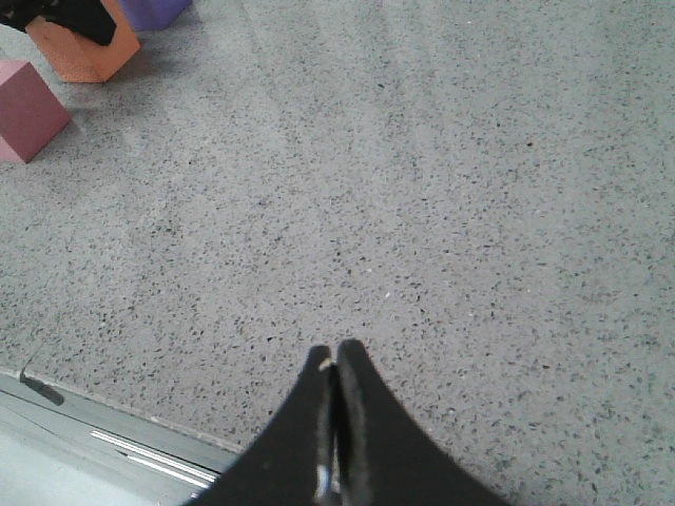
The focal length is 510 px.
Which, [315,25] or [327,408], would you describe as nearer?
[327,408]

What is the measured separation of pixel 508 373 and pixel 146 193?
0.27 meters

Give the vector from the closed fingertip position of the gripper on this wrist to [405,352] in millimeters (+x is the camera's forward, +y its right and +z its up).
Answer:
(114, 28, -18)

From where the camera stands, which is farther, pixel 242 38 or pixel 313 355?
pixel 242 38

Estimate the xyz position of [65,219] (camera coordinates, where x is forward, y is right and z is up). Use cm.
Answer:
(36.9, -19.6, 1.6)

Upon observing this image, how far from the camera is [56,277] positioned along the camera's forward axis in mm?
330

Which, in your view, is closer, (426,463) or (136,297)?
(426,463)

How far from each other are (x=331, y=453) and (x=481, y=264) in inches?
7.35

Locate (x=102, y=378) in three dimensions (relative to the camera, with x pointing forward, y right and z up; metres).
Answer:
(0.267, -0.122, -0.070)

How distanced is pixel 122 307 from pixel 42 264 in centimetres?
8.8

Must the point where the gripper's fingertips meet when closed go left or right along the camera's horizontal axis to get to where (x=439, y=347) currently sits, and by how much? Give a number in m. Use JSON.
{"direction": "right", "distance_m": 0.042}

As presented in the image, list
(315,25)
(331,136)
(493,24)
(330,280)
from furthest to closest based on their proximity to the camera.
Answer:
(315,25), (493,24), (331,136), (330,280)

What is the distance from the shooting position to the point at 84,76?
1.640 feet

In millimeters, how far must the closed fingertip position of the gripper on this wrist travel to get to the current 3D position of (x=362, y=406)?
32

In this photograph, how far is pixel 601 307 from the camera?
0.726 ft

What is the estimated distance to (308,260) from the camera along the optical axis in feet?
0.93

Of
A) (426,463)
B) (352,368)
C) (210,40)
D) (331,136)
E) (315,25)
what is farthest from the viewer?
(210,40)

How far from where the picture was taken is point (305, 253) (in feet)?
0.94

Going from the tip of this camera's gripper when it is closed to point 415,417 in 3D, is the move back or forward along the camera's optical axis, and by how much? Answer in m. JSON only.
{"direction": "forward", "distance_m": 0.094}

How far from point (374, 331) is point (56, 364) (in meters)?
0.18

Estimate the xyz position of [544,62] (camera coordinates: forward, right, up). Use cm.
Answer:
(34.0, 13.3, 11.7)

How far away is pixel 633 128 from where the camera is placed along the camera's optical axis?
0.28 metres

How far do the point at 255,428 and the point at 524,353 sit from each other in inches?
4.71

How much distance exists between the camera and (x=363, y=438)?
3.01 inches

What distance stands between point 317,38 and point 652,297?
0.34 m

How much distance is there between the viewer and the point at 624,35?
0.34 meters

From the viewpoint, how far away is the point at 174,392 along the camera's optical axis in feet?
0.82
